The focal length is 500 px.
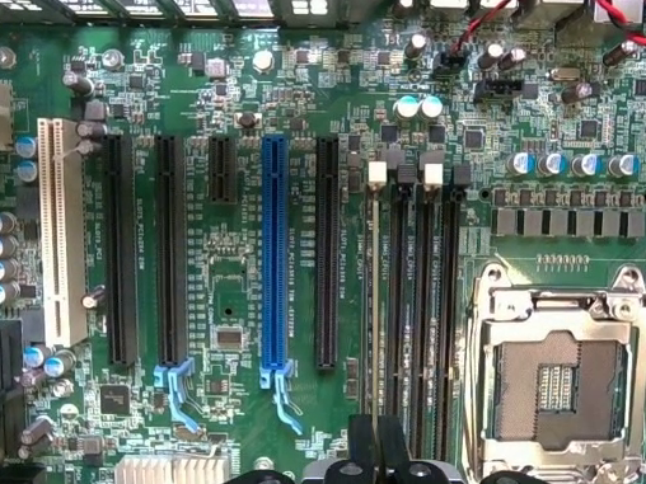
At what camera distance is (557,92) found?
197 millimetres

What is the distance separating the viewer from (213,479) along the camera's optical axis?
209 mm

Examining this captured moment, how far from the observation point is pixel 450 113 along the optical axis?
0.651 feet

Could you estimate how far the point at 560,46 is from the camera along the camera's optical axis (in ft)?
0.639

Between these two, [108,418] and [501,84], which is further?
[108,418]

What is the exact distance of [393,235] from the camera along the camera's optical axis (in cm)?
20.1

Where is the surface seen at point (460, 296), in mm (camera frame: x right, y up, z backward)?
(57, -22, -204)

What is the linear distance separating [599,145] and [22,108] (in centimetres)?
23.2

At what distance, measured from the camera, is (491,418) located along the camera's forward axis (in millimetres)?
206

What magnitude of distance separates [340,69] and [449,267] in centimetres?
9.1

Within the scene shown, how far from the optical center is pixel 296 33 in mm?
197

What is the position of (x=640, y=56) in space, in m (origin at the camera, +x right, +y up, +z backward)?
(0.127, 0.074, -0.195)

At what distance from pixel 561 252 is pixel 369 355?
0.090 m

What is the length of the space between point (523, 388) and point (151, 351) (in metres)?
0.155

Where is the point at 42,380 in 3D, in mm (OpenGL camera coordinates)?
(-116, -58, -210)

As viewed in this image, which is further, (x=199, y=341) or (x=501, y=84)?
(x=199, y=341)

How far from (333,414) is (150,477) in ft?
0.264

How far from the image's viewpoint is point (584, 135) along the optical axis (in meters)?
0.197

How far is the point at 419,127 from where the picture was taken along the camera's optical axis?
199 millimetres

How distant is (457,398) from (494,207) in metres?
0.081
